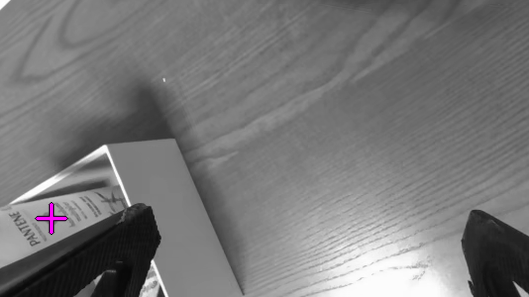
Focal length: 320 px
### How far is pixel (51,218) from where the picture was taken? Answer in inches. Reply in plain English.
It's roughly 9.6 inches from the lens.

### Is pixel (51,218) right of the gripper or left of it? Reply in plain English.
Going by the photo, left.

